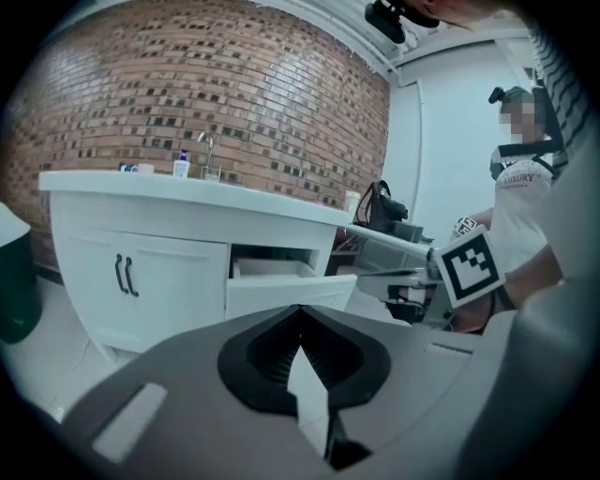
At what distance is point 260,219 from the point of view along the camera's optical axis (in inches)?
14.23

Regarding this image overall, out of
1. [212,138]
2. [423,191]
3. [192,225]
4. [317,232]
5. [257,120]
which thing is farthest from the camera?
[423,191]

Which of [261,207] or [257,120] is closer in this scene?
[261,207]

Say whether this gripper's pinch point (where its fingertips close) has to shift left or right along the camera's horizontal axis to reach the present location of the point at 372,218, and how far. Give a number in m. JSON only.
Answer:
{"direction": "right", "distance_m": 0.456}

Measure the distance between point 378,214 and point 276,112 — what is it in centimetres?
88.0

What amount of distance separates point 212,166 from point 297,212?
616 mm

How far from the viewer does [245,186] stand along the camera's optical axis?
0.746 metres

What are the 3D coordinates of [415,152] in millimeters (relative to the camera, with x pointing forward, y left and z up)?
(929, -1023, 753)

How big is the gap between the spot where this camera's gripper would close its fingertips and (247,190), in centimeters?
27.8

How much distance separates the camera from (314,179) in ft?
3.045

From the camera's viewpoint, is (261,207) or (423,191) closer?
(261,207)

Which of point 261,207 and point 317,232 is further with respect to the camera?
point 317,232

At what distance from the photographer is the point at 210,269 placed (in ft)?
1.119

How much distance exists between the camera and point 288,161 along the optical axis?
0.813 metres

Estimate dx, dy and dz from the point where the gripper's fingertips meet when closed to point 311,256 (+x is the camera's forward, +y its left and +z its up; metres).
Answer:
(0.406, -0.036, -0.017)

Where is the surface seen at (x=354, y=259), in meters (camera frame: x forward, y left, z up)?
(1.210, -0.491, -0.196)

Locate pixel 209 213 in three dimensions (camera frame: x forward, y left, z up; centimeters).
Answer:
(30.3, 21.6, 5.8)

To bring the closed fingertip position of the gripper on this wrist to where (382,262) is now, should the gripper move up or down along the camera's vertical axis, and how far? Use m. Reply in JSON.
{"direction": "down", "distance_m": 0.170}

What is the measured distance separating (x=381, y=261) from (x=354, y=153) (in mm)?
963

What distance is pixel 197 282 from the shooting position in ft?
1.088

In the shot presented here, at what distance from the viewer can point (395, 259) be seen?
1069 millimetres

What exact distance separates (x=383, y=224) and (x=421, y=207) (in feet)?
1.644

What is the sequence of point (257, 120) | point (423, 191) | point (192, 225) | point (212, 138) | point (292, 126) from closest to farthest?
point (192, 225), point (212, 138), point (257, 120), point (292, 126), point (423, 191)

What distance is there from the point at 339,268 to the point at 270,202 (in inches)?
33.07

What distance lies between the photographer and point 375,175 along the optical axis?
1.190 metres

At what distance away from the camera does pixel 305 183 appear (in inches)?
35.67

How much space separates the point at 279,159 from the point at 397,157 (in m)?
1.131
